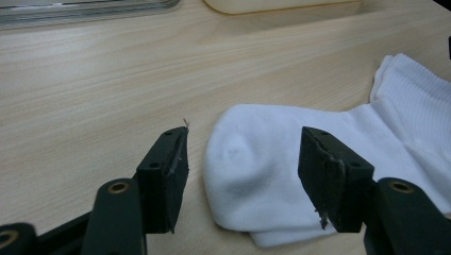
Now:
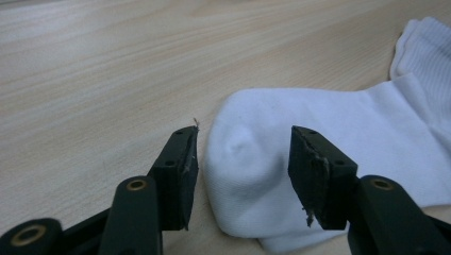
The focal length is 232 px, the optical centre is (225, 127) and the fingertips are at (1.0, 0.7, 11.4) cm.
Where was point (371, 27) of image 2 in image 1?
[353, 59]
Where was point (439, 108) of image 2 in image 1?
[413, 129]
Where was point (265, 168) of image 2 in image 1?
[257, 169]
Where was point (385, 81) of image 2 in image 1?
[365, 104]
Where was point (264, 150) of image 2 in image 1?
[256, 154]
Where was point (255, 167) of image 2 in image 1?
[249, 168]
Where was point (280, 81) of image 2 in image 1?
[272, 100]
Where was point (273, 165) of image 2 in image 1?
[265, 167]
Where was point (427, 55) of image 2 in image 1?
[401, 85]
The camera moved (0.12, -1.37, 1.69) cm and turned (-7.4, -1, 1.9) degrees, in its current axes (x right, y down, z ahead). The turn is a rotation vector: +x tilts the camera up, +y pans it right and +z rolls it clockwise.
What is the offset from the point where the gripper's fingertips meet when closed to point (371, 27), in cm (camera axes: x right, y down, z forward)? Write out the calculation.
Same point in image 1: (353, 59)
Lens distortion: small
With the camera's turn undone = (353, 59) rotated by (7.4, 1, -1.9) degrees = (362, 19)
Shift in x = 362 - 371 = -9 px, too small to triangulate
Depth ~ 21.7 cm
Right of the camera ~ 13.8 cm
Down from the camera ~ -9.5 cm
Offset = (right, down, depth) - fingertips = (13.8, -9.5, 21.7) - (1.0, 0.7, 11.4) = (12.8, -10.2, 10.3) cm
If I closed now, would that point be between the fingertips? no
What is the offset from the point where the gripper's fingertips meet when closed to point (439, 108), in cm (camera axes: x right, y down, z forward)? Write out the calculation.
Same point in image 1: (413, 129)
Lens distortion: small
With the camera's turn undone = (413, 129) rotated by (7.4, 1, -1.9) degrees = (421, 92)
Shift in x = 421 - 439 = -18 px
Pixels from centre = 421 - 225 = 196 px
Depth = (focal length * move right - pixels from centre * move ahead) / shift = (232 * 0.12 - 196 * 1.69) / (-18) = (27.84 - 331.24) / (-18) = -303.4 / (-18) = 16.9 cm
Right of the camera ~ 15.8 cm
Down from the camera ~ -1.4 cm
Offset = (right, down, depth) - fingertips = (15.8, -1.4, 16.9) - (1.0, 0.7, 11.4) = (14.8, -2.1, 5.5) cm
If I closed now, would that point be between the fingertips? no
